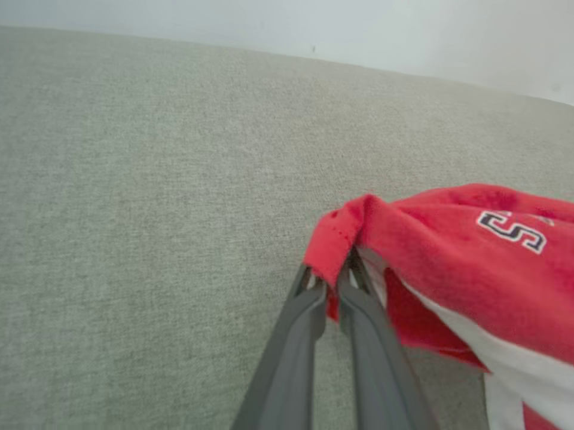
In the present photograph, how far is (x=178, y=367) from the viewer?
0.11 meters

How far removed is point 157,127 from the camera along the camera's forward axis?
0.609 ft

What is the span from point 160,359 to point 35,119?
6.01 inches

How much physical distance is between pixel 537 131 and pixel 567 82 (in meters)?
0.76

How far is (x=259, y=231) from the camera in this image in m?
0.15

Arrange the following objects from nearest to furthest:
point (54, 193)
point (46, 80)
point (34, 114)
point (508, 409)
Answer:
point (508, 409) → point (54, 193) → point (34, 114) → point (46, 80)

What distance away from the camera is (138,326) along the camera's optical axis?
0.390 feet

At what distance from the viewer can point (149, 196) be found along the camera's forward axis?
0.502ft

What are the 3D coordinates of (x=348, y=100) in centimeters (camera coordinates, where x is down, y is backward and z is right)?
(-10.2, -25.6, 5.5)

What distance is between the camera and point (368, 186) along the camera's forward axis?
0.18m

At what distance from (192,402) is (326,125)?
0.18 m

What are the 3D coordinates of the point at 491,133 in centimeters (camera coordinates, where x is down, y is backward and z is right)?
(-8.5, -28.1, 21.2)

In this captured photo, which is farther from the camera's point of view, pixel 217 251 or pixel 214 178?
pixel 214 178

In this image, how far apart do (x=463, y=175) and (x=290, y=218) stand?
15.0 cm

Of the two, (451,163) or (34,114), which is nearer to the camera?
(34,114)

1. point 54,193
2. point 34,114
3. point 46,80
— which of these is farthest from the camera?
point 46,80

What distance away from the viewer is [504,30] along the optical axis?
1.954 ft

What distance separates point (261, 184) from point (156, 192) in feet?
0.17

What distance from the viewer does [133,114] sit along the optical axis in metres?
0.19

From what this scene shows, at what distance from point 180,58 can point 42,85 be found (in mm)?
100

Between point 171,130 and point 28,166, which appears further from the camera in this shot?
point 171,130

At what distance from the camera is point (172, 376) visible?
0.368 feet

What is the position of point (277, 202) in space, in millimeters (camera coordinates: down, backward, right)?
(-7, -164, -5)
